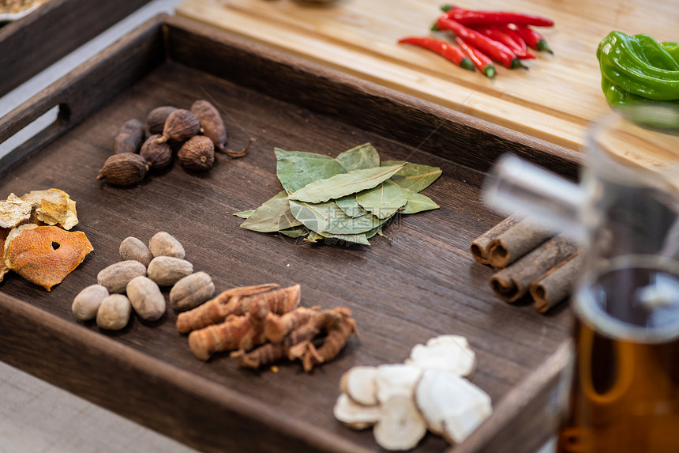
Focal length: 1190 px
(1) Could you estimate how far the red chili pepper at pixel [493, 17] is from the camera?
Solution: approx. 35.3 inches
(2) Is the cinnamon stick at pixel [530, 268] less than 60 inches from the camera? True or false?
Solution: true
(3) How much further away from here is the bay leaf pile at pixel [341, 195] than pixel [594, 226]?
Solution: approx. 9.1 inches
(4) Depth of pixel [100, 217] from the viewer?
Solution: approx. 29.3 inches
